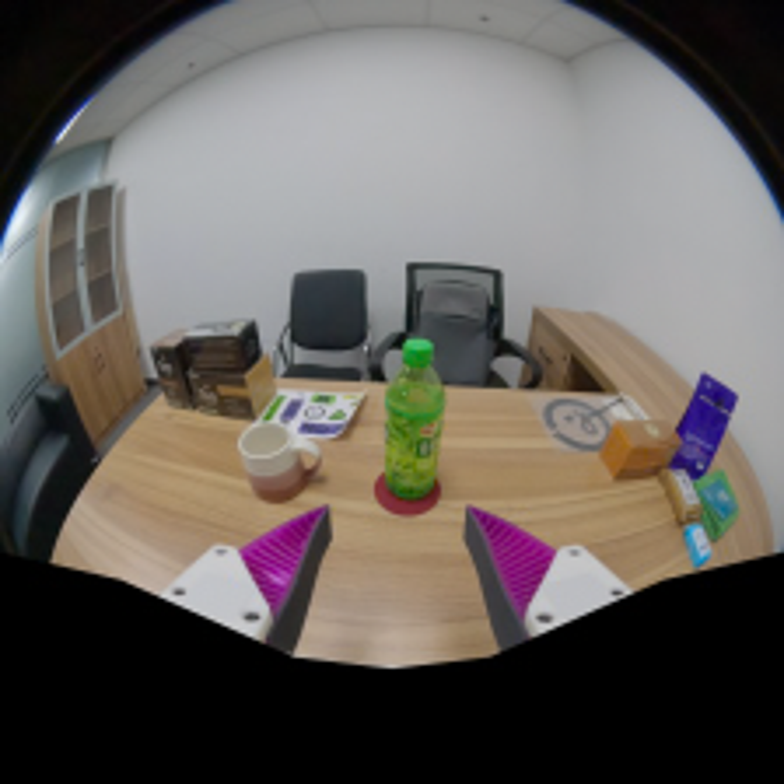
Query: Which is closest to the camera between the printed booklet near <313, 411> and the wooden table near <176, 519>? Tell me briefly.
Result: The wooden table is closest.
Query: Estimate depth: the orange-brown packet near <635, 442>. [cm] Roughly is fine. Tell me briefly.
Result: 35 cm, roughly.
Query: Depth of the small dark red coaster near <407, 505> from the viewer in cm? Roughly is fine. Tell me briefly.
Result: It's roughly 37 cm from the lens.
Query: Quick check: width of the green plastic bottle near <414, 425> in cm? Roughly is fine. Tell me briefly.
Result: 6 cm
